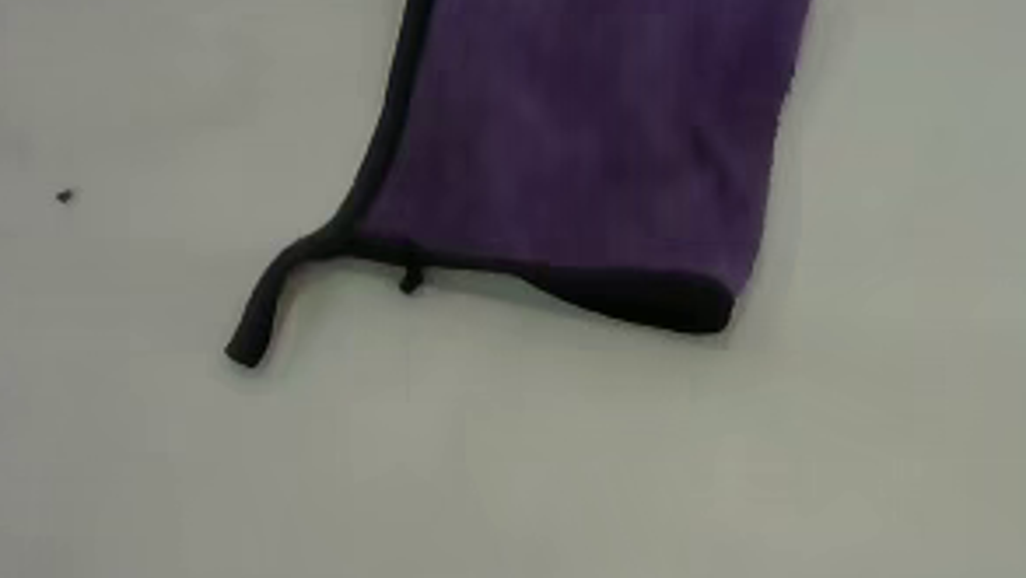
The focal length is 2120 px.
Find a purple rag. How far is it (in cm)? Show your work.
Location: (593, 54)
Edge pixels: (379, 120), (763, 216)
Span in pixels = √((763 - 379)² + (216 - 120)²) = 396 px
Physical span ≈ 10.6 cm
Depth = focal length × physical span / span in pixels = 2120 × 10.6 / 396 = 56.7 cm
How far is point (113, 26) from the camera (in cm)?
59.9
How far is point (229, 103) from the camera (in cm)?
58.6
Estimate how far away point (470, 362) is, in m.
0.545
